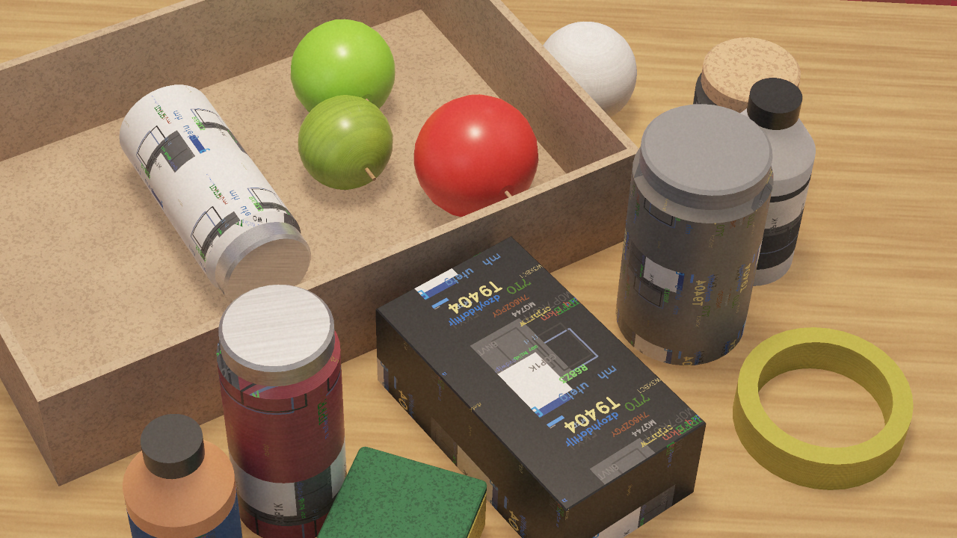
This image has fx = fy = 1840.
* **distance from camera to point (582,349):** 1005 mm
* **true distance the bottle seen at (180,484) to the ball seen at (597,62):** 424 mm
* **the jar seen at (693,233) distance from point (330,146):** 253 mm
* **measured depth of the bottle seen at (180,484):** 896 mm
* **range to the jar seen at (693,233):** 992 mm
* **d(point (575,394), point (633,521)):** 77 mm
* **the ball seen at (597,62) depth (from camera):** 1171 mm
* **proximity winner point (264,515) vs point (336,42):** point (264,515)
